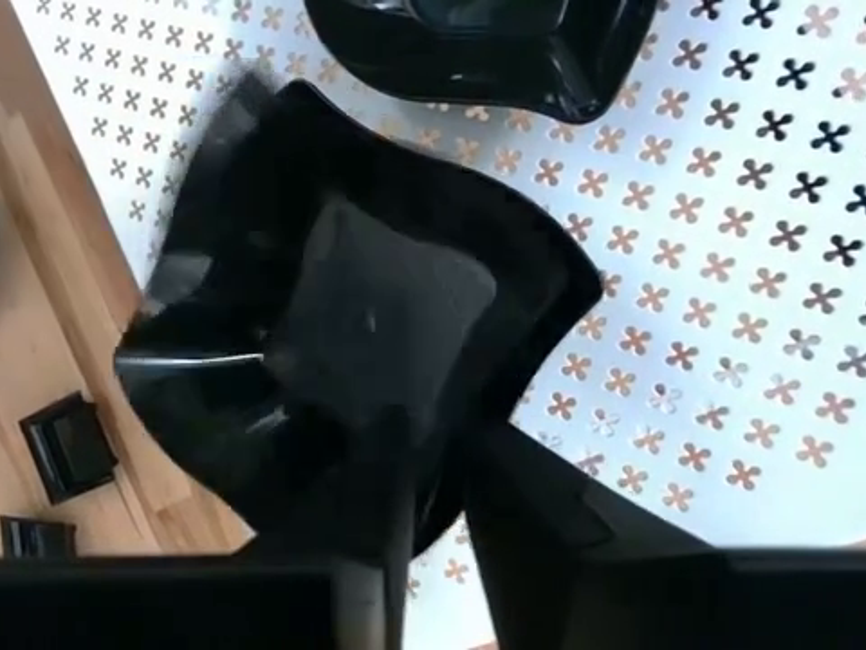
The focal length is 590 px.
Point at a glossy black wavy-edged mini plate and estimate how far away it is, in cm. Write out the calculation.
Position in the image: (552, 73)
Opposite edges: (340, 62), (634, 62)
Span in pixels = 634 - 340 = 294 px
Real span: about 6.6 cm
Distance = focal length * real span / span in pixels = 590 * 6.6 / 294 = 13.2 cm
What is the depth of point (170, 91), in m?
0.184
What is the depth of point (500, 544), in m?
0.080
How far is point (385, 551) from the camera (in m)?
0.060
